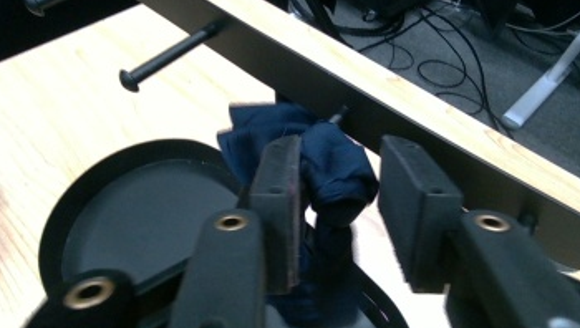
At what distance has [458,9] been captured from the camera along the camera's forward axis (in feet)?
5.50

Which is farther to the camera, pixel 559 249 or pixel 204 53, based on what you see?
pixel 204 53

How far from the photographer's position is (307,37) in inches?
17.88

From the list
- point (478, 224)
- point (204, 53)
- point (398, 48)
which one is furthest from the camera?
point (398, 48)

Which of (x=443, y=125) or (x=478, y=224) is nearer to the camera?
(x=478, y=224)

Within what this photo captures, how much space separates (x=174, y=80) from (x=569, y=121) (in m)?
1.44

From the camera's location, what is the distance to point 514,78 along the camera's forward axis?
1.39 m

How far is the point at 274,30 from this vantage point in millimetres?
461

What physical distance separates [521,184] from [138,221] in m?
0.28

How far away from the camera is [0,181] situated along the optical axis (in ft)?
1.07

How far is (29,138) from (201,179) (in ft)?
0.58

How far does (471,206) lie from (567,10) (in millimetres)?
1896

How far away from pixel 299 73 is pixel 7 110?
14.91 inches

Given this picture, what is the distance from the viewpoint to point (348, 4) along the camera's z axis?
1675mm

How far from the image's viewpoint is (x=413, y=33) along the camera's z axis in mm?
1558

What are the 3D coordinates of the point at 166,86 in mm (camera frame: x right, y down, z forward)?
(-134, -84, 398)

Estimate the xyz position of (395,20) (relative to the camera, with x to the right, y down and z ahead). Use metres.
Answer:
(0.472, -0.643, 1.569)

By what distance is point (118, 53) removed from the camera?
0.43m

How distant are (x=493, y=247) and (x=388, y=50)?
1.56m

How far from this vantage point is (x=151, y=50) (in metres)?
0.43

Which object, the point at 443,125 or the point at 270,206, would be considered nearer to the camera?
the point at 270,206

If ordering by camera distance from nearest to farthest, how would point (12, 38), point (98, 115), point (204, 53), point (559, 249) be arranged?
1. point (559, 249)
2. point (98, 115)
3. point (204, 53)
4. point (12, 38)

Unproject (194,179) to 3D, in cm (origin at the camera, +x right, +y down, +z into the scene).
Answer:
(-8.3, 1.4, 32.3)
